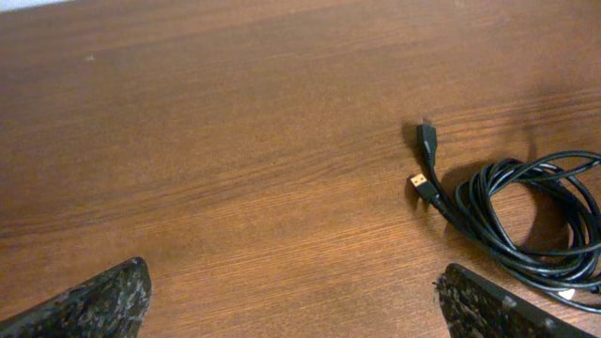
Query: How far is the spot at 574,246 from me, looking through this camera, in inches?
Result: Depth: 10.0 in.
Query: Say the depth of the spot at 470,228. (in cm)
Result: The depth is 24.9 cm.
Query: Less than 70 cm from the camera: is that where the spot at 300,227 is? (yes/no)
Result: yes
